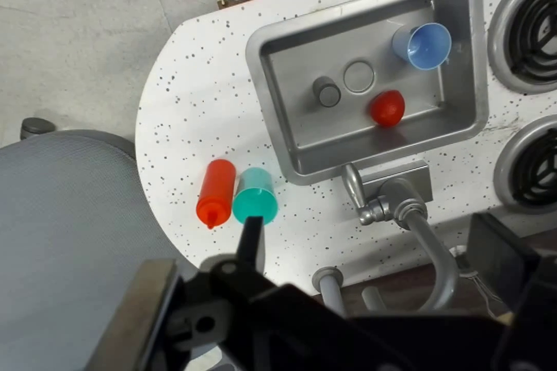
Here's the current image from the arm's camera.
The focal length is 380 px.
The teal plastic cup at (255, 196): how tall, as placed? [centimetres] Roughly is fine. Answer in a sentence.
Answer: It stands 7 cm high.
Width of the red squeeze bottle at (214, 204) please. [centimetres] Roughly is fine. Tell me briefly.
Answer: Approximately 3 cm.
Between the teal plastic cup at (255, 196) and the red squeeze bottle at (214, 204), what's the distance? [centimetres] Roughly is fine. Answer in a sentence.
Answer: It's about 5 cm.
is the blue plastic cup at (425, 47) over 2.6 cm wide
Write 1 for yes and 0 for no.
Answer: 1
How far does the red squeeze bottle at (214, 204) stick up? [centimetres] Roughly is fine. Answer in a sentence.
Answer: Its top is 10 cm up.
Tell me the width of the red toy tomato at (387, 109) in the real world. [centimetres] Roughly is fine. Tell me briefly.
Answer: 4 cm wide.
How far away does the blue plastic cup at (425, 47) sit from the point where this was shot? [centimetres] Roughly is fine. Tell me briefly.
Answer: Depth: 41 cm.
